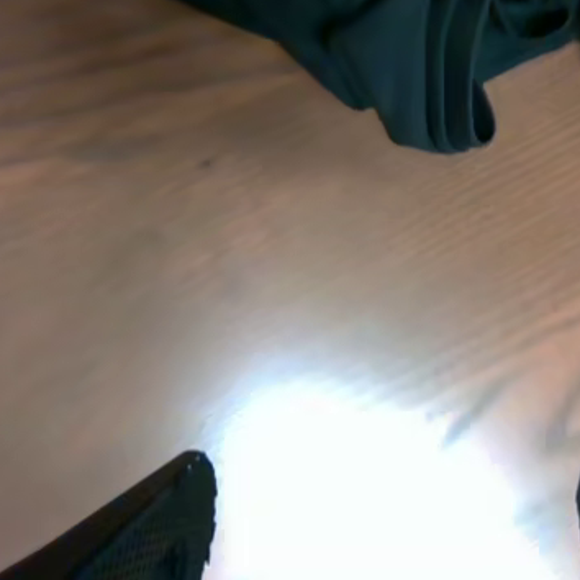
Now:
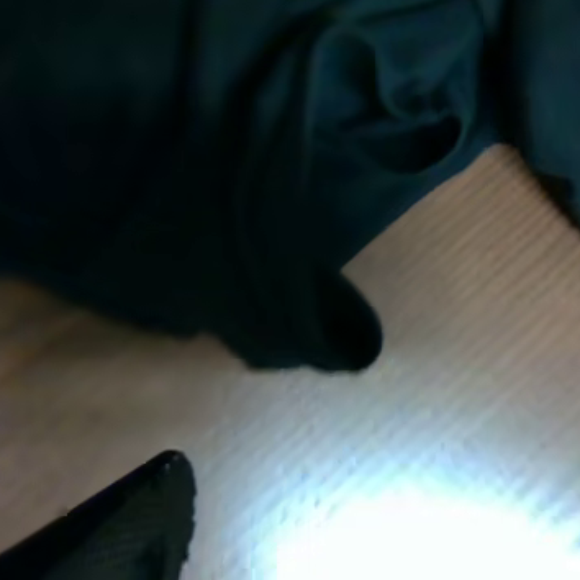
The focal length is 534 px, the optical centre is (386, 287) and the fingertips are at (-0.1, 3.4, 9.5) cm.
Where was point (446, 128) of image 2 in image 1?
[559, 15]
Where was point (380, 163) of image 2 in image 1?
[513, 27]
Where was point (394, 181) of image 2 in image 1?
[518, 41]
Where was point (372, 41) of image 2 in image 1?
out of view
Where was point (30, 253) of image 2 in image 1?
[295, 21]
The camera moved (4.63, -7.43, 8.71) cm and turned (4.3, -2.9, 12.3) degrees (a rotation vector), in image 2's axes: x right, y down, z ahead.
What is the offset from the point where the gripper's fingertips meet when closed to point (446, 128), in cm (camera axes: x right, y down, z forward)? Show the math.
In image 1: (559, 15)
Lens distortion: small
Without the rotation = (559, 15) rotated by (-4.3, 2.9, -12.3) degrees = (525, 28)
Shift in y = 28 - 128 = -100 px
Pixels from centre = 28 - 287 = -259 px
Depth = (focal length · move down - pixels from centre · move ahead) / shift = (534 · (-7.43) - (-259) · 8.71) / (-100) = (-3967.62 - (-2255.89)) / (-100) = -1711.73 / (-100) = 17.1 cm
Right of the camera = (x - centre x) · depth / focal length = (446 - 386) · 17.1 / 534 = 1.9 cm
Down from the camera = (y - centre y) · depth / focal length = (128 - 287) · 17.1 / 534 = -5.1 cm
Offset = (right, down, depth) - fingertips = (1.9, -5.1, 17.1) - (-0.1, 3.4, 9.5) = (2.0, -8.5, 7.6) cm
Would closing now pinch that exact spot? no
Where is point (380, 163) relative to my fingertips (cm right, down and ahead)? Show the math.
In image 1: (513, 27)
Lens distortion: small
Without the rotation = (513, 27) rotated by (-4.3, 2.9, -12.3) degrees = (484, 49)
Shift in y = 49 - 163 = -114 px
Pixels from centre = 49 - 287 = -238 px
Depth = (focal length · move down - pixels from centre · move ahead) / shift = (534 · (-7.43) - (-238) · 8.71) / (-114) = (-3967.62 - (-2072.98)) / (-114) = -1894.64 / (-114) = 16.6 cm
Right of the camera = (x - centre x) · depth / focal length = (380 - 386) · 16.6 / 534 = -0.2 cm
Down from the camera = (y - centre y) · depth / focal length = (163 - 287) · 16.6 / 534 = -3.9 cm
Offset = (right, down, depth) - fingertips = (-0.2, -3.9, 16.6) - (-0.1, 3.4, 9.5) = (-0.1, -7.3, 7.1) cm
Would closing now pinch that exact spot? no
